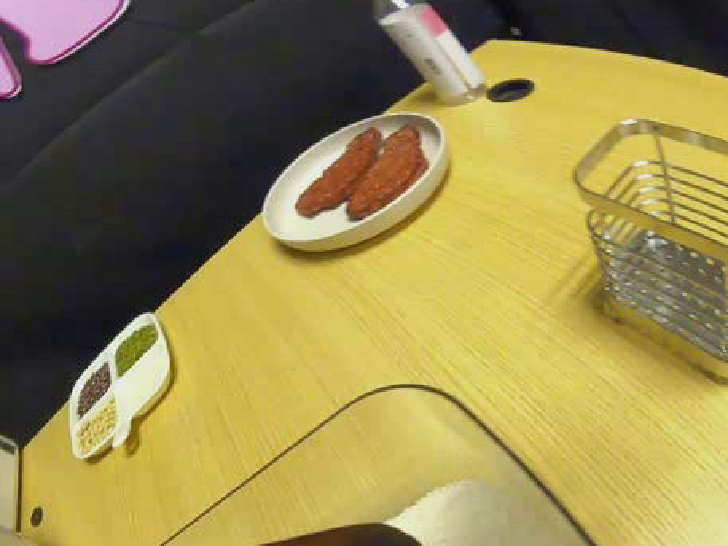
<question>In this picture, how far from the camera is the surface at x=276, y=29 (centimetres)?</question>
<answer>63.5</answer>
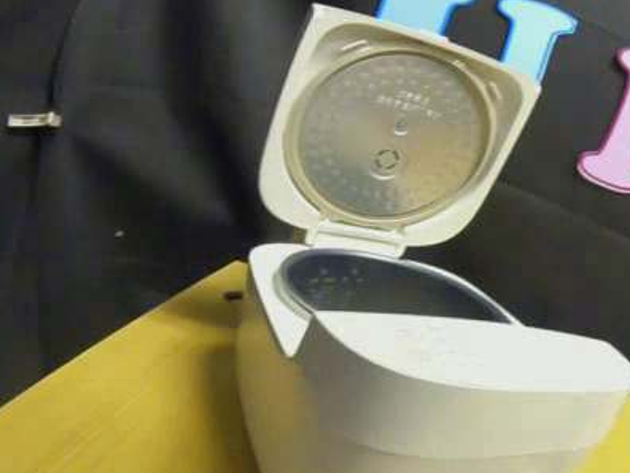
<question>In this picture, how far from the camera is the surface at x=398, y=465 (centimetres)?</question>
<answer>23.0</answer>
